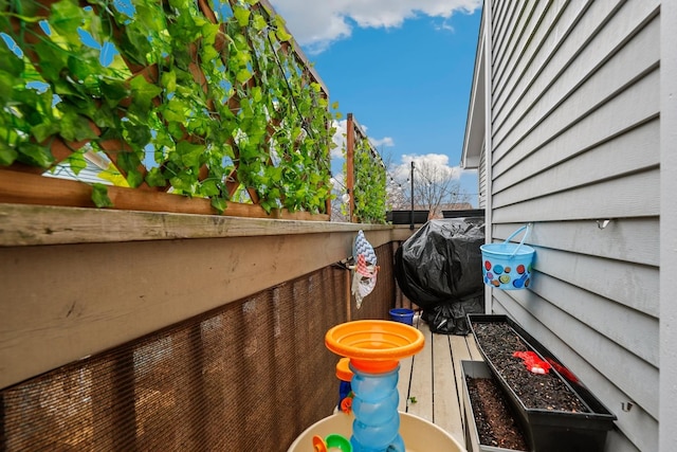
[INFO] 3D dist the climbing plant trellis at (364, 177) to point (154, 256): 2.15 meters
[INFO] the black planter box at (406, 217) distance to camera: 4.38 meters
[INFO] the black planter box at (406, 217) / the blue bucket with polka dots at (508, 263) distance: 2.59 meters
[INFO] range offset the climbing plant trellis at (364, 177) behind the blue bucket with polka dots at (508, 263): 1.17 meters
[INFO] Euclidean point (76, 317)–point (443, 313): 2.79 meters
